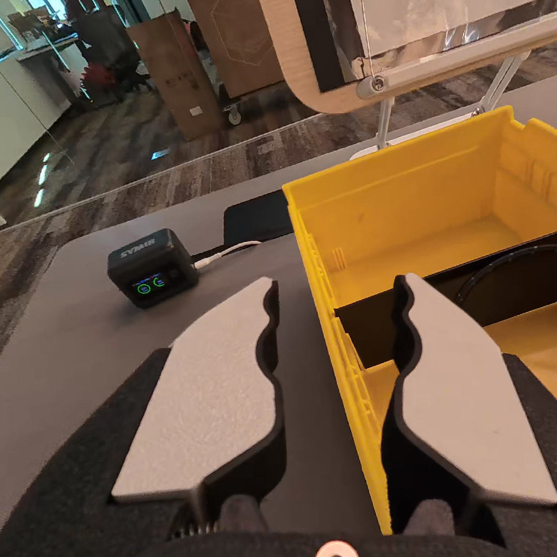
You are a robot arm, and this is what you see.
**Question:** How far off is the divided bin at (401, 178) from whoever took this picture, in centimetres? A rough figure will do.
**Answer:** 33

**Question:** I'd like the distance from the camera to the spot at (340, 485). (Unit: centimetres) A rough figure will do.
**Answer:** 23

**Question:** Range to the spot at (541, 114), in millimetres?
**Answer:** 466

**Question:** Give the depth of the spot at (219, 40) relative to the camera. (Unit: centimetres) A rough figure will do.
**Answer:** 273

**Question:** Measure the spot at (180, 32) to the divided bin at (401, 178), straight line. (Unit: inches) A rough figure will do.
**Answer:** 123

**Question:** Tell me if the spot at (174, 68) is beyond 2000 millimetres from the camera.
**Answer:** Yes.

